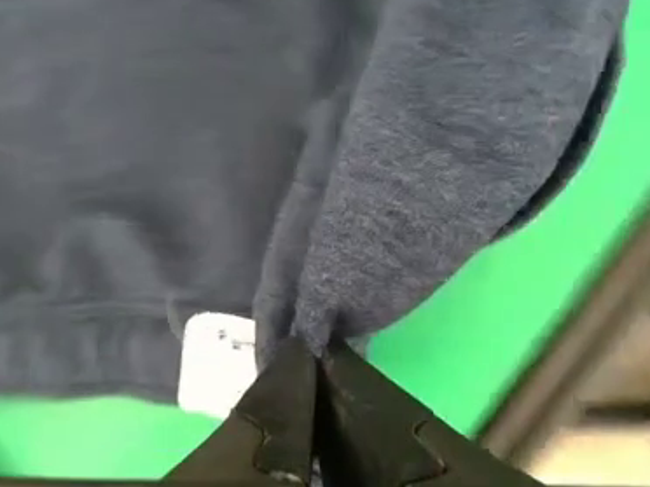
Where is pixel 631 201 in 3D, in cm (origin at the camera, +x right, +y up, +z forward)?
(11.1, 1.5, 22.5)

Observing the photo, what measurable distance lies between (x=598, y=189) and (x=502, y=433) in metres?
0.097

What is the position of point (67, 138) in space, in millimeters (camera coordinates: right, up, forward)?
(-104, 42, 217)

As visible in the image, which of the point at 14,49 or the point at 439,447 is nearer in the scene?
the point at 439,447

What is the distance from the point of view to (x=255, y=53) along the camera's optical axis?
219mm

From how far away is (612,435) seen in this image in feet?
0.741

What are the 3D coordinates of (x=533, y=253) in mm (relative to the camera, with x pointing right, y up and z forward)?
(76, -4, 223)

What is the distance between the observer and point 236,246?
21.5 centimetres

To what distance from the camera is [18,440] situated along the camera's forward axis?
21.3 cm

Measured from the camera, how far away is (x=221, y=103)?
21.9cm

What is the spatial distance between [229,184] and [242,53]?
51 mm

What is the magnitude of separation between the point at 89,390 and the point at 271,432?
0.172 metres

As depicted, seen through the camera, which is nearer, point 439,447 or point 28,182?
point 439,447

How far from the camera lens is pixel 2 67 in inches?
8.50

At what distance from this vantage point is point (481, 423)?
219 mm

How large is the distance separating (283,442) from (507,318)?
173mm

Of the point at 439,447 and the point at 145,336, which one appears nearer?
the point at 439,447

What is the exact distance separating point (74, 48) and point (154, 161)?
0.187ft

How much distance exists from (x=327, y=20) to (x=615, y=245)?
0.135 metres

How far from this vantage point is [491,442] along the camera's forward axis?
219mm

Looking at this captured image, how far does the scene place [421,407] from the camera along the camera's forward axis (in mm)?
77
